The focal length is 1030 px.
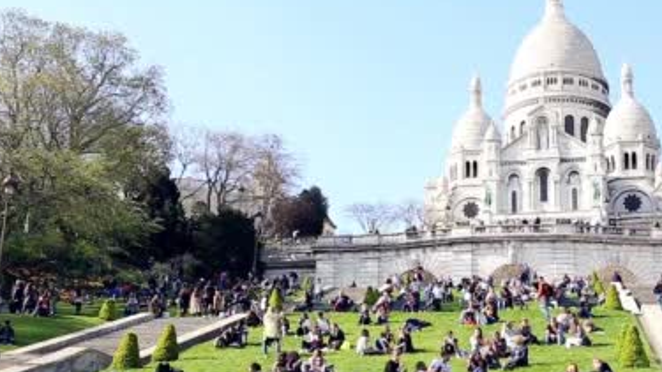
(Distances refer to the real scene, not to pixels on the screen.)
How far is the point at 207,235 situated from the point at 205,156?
12221mm

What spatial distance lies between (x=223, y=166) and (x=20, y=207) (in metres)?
27.2

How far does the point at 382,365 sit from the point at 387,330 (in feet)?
11.9

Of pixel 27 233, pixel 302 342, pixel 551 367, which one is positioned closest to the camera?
pixel 551 367

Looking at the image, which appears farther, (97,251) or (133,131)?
(133,131)

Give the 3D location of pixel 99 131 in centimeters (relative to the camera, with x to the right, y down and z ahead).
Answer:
(-1078, -255, 4880)

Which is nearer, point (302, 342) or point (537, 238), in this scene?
point (302, 342)

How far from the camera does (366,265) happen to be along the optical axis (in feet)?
184

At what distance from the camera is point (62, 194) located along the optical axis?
4115cm

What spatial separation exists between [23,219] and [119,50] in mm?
11571

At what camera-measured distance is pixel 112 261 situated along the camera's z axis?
45028 mm

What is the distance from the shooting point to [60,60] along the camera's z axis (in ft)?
155

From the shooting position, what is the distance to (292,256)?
6057 centimetres

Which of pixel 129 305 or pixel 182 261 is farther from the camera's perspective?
pixel 182 261

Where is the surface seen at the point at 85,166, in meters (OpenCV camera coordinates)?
(-9.91, -0.78, 42.28)

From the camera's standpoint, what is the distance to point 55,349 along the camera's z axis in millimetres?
25497

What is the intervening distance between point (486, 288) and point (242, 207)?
4297 centimetres

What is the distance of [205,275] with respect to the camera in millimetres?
56054

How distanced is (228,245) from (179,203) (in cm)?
388

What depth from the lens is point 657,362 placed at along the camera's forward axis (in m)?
21.1

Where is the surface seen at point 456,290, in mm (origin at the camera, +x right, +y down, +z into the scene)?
(5190, 4316, 42250)

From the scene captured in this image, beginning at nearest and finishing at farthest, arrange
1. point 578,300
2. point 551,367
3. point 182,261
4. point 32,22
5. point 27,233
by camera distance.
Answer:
1. point 551,367
2. point 578,300
3. point 27,233
4. point 32,22
5. point 182,261

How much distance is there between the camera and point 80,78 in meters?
48.1
